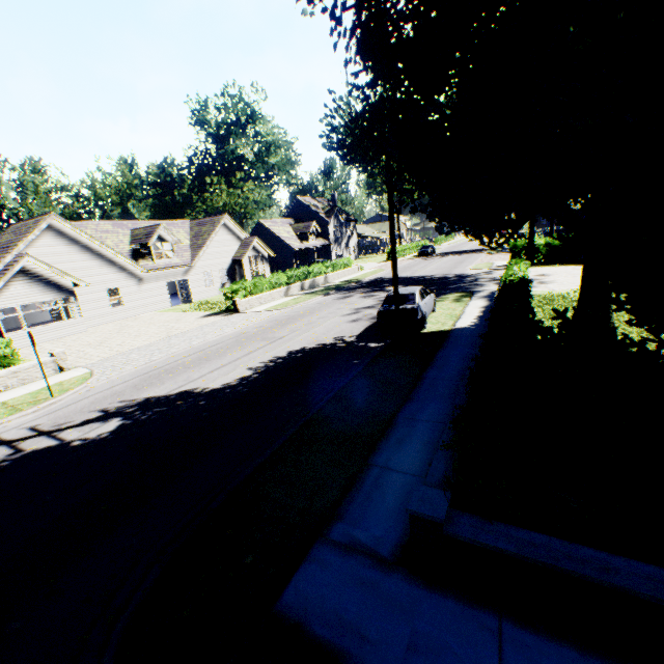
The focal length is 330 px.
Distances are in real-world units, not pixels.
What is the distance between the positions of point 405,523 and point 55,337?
81.7 ft

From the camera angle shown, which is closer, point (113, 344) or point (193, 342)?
point (193, 342)

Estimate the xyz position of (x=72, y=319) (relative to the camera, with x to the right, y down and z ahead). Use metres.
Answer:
(-17.16, -0.86, 21.92)

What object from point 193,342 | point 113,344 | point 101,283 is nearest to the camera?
point 193,342

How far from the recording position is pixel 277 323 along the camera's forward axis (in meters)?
18.5

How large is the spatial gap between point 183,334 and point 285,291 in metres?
10.5

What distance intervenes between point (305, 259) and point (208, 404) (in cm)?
4304

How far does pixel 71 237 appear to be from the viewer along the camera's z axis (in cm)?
2264

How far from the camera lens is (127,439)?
8.23 m

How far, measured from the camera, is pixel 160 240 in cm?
2845

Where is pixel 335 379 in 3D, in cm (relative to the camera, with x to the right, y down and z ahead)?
(11, 148, 1038)

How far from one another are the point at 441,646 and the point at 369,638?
727mm

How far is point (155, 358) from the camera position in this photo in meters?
14.6

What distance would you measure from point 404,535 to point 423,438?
2.38 meters

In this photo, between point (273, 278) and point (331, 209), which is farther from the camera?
point (331, 209)

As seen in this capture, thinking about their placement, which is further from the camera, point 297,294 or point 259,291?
point 297,294

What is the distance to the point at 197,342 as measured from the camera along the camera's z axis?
16312mm

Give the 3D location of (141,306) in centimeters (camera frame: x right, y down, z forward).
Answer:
(-1550, -207, 2703)

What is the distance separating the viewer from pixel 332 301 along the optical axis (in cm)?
2330

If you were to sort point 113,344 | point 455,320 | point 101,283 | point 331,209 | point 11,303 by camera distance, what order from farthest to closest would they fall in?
1. point 331,209
2. point 101,283
3. point 11,303
4. point 113,344
5. point 455,320

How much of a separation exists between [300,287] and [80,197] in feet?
211

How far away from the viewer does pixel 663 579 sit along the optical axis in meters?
3.06

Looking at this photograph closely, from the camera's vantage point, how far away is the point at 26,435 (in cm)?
905
